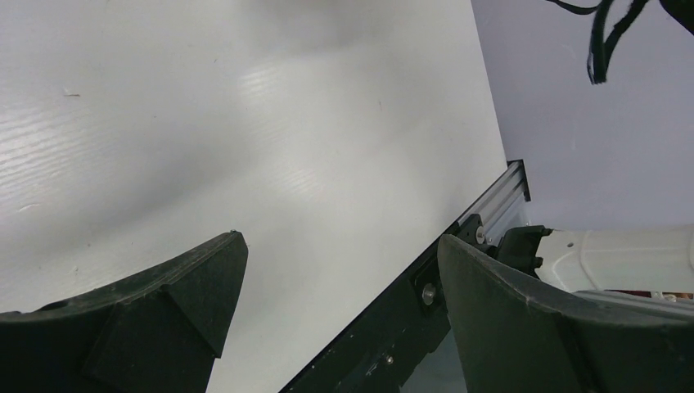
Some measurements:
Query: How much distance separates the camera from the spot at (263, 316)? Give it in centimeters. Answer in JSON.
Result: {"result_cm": 33.5}
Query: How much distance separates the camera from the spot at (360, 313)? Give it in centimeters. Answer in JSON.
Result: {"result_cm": 42.0}
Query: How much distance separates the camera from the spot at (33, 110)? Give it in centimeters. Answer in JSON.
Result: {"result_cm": 22.4}
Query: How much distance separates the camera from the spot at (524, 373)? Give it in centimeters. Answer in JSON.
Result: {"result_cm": 7.3}
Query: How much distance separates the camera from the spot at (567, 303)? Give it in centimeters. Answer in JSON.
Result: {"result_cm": 7.7}
